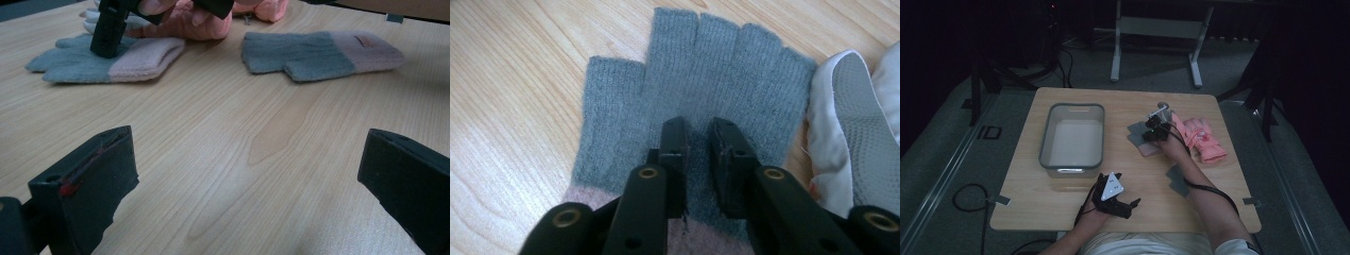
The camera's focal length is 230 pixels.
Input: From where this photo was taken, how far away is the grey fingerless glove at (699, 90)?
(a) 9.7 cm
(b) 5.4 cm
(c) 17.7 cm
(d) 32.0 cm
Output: a
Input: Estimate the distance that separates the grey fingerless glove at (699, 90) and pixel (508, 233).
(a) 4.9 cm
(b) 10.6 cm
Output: b
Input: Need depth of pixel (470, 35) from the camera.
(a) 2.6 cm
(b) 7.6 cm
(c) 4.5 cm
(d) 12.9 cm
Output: d
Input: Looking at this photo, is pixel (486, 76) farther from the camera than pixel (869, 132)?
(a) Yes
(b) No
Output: a
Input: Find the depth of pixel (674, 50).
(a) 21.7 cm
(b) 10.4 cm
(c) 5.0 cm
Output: b
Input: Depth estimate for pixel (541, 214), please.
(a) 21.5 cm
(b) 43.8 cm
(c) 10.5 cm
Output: c
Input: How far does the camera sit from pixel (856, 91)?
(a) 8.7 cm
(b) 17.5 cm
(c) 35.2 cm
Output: a
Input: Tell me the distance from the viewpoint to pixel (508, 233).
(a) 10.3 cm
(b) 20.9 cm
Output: a
